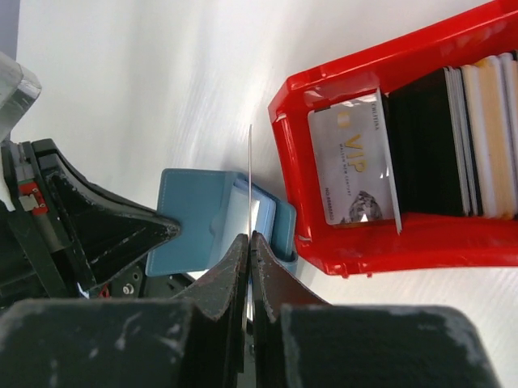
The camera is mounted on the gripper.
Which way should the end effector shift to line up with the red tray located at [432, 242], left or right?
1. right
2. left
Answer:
1
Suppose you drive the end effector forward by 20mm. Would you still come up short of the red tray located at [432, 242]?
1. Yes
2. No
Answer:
2
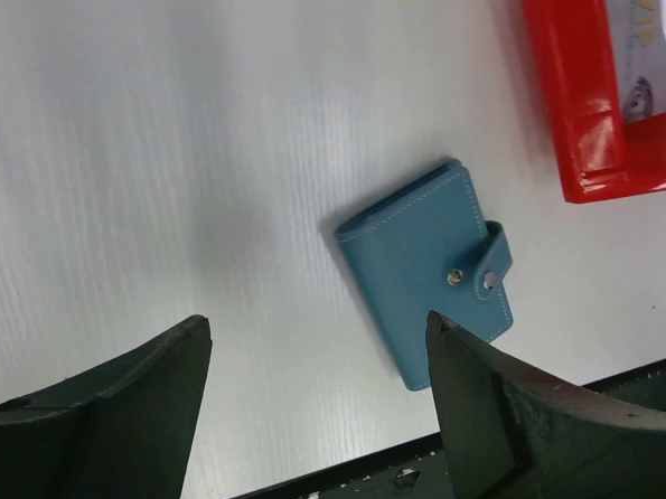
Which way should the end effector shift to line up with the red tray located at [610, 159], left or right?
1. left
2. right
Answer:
2
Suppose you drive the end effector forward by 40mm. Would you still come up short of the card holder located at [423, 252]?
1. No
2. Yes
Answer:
2
